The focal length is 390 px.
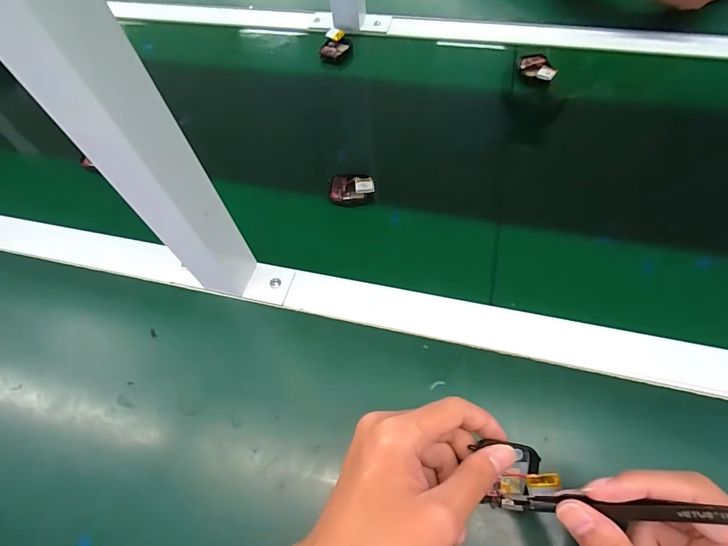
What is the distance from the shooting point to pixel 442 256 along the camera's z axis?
41.5 centimetres

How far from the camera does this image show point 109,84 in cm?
19.5

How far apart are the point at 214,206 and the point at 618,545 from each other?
12.71 inches

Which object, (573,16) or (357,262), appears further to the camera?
(573,16)

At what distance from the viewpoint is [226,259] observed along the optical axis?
0.33m

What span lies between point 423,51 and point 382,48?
0.196 ft

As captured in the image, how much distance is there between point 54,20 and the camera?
0.17m

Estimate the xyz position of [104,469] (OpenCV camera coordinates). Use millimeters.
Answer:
(-204, 156, 304)

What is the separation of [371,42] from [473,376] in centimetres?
49.3

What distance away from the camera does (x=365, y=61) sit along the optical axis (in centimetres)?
57.6

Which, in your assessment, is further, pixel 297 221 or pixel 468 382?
pixel 297 221

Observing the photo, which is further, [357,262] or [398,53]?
[398,53]

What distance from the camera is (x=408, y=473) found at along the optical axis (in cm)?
20.8

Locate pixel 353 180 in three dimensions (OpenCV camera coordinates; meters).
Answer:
(-0.011, -0.099, 0.425)

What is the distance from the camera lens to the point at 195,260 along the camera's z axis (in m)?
0.33

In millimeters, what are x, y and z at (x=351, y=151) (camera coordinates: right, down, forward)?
(-19, -180, 592)

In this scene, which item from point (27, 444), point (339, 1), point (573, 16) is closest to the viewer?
point (27, 444)

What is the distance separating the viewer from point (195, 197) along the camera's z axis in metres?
0.28

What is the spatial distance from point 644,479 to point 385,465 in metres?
0.13

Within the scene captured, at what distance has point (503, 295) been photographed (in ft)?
1.17

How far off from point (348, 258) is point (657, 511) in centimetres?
30.9

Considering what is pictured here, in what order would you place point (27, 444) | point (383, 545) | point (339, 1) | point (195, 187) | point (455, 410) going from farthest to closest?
point (339, 1) → point (27, 444) → point (195, 187) → point (455, 410) → point (383, 545)

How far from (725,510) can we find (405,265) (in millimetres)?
296
